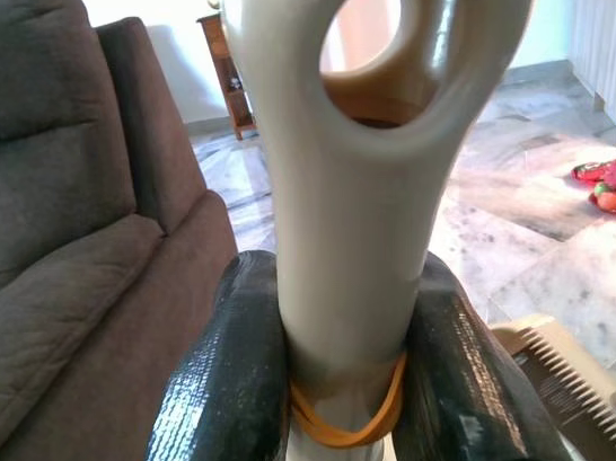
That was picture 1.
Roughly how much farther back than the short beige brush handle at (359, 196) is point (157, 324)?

73.5 centimeters.

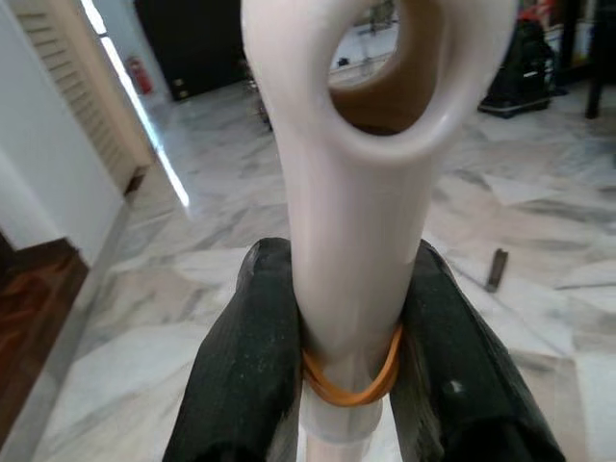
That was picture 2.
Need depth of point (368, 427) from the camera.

10.9 centimeters.

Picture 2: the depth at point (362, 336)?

6.7 centimeters.

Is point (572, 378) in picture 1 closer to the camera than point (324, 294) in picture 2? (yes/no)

No.

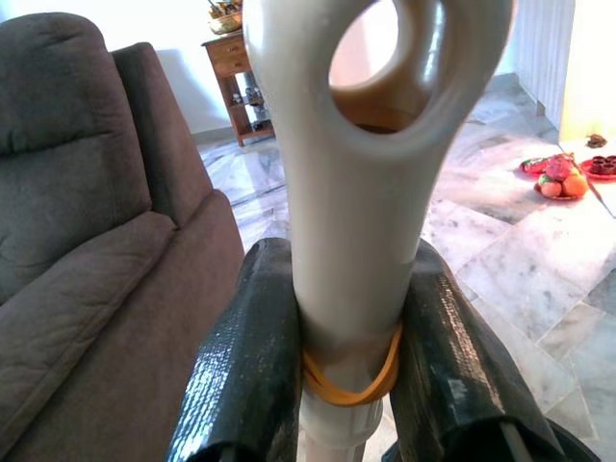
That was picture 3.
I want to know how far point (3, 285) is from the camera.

86.3 centimeters.

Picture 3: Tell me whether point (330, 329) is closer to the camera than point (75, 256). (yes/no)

Yes.

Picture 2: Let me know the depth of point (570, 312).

97.5 centimeters.

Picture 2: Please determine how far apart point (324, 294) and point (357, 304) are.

0.5 centimeters.

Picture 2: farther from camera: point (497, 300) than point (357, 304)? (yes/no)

Yes.

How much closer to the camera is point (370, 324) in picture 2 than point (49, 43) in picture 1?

70.1 centimeters.

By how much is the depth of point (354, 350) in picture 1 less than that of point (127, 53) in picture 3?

76.4 centimeters.

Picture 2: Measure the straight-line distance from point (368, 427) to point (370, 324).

5.8 centimeters.

